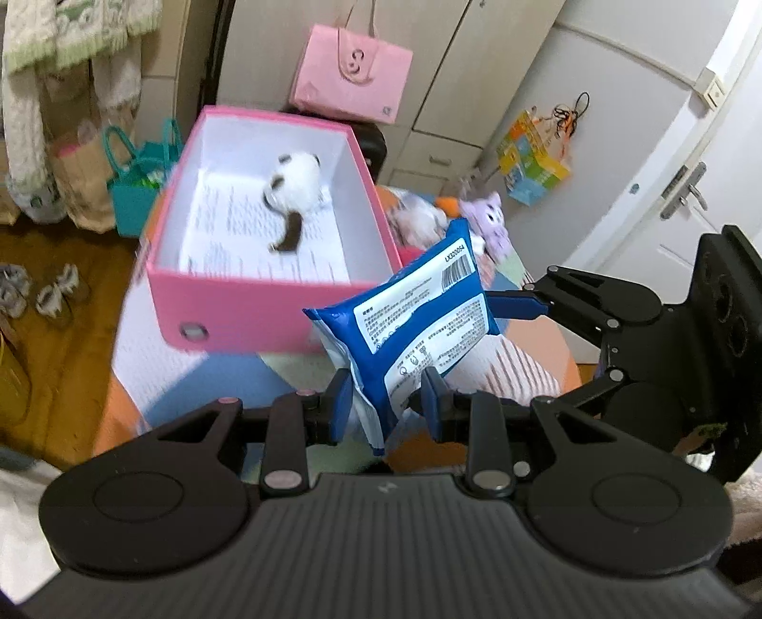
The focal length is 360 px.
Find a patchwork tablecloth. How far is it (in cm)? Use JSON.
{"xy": [224, 381], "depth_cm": 28.9}
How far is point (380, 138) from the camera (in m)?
1.031
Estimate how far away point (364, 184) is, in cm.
38.8
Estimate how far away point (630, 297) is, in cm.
18.0
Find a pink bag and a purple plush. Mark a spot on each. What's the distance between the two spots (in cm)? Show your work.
Pink bag: at (353, 81), depth ≈ 90.0 cm
Purple plush: at (486, 226), depth ≈ 51.3 cm
Offset across the image ≈ 57.1 cm
Depth offset = 90.0 - 51.3 = 38.7 cm
Straight-line distance = √(offset across the image² + depth offset²) = √(57.1² + 38.7²) = 69.0 cm
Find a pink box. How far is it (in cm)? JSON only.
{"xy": [229, 305], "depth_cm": 25.0}
